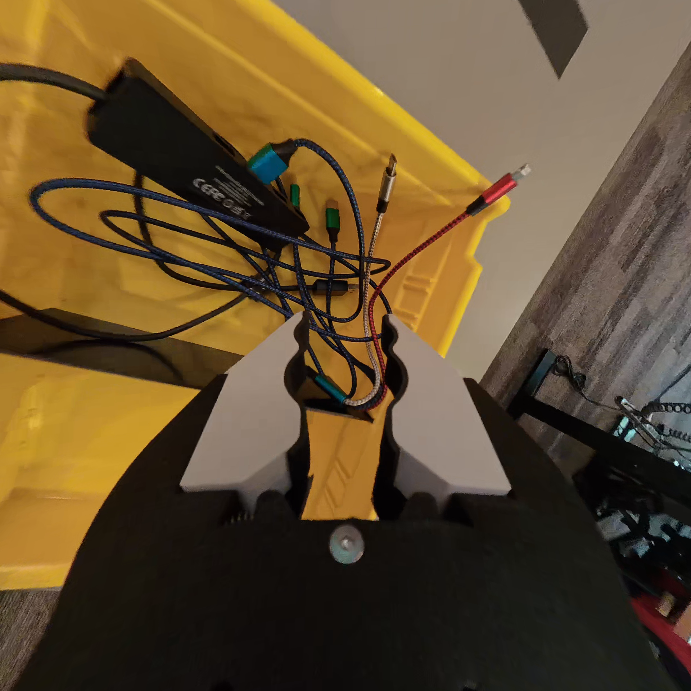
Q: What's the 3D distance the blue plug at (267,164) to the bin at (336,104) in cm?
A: Looks like 4.1 centimetres.
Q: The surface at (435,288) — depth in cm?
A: The camera is 17.5 centimetres from the surface at (435,288).
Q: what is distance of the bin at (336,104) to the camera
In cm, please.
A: Roughly 12.0 centimetres.
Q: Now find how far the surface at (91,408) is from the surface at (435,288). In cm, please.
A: I'd say 23.7 centimetres.
